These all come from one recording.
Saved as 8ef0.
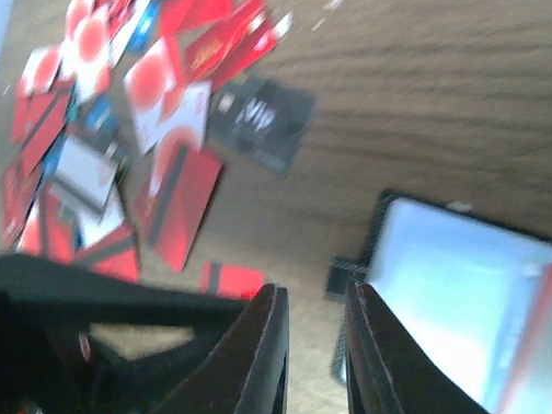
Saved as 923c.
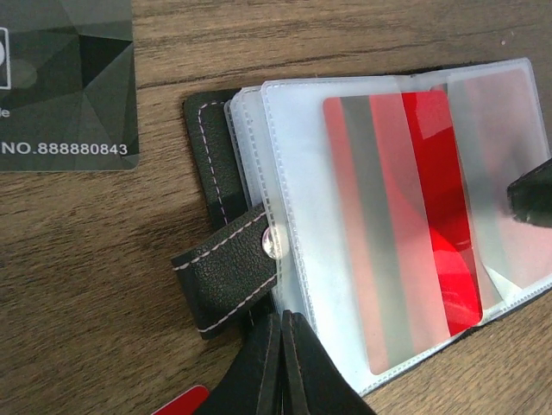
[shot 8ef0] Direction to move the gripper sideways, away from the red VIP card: right.
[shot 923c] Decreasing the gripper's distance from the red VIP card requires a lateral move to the right.
